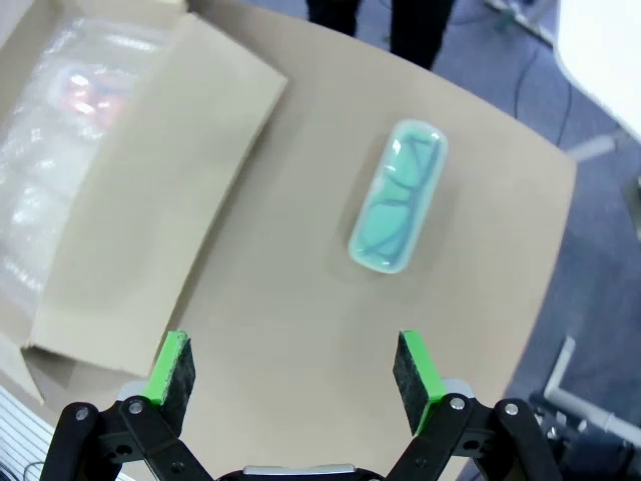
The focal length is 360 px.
Input: How far into the scene is the mint green case at <398, 208>, counting from the camera?
(a) 50.6 cm (b) 35.1 cm
Output: (b) 35.1 cm
Input: For this image, is pixel <123, 428> less than 4 cm away from the camera?
(a) No (b) Yes
Output: (a) No
Input: camera to pixel <201, 248> longer than camera to pixel <606, 239>?
(a) Yes (b) No
Output: (b) No
Input: Depth-wise, which is further back, pixel <477, 158> or pixel <567, 300>?
(a) pixel <477, 158> (b) pixel <567, 300>
Output: (b) pixel <567, 300>
Input: the depth at pixel <53, 22>?
(a) 21.8 cm (b) 31.9 cm (c) 14.9 cm
Output: (b) 31.9 cm
Input: Looking at this photo, what's the depth of pixel <379, 409>?
(a) 35.8 cm (b) 69.9 cm
Output: (a) 35.8 cm
Input: What is the Euclidean distance between pixel <379, 409> and the mint green case at <398, 208>?
(a) 35.5 cm (b) 21.1 cm
Output: (b) 21.1 cm
